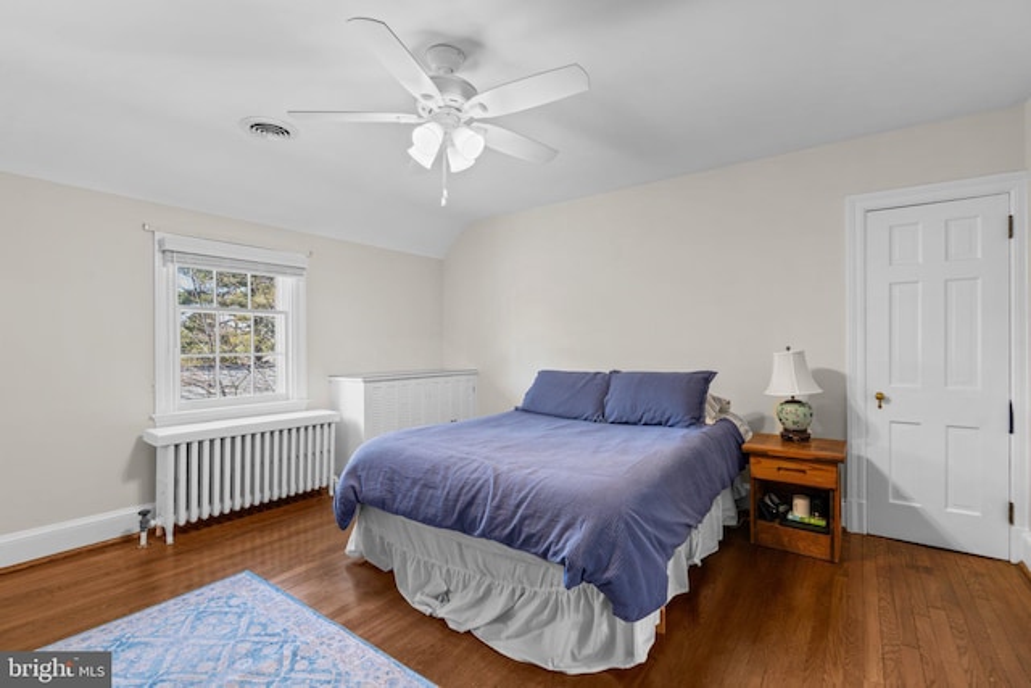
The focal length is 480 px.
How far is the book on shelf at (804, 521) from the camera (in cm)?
272.1
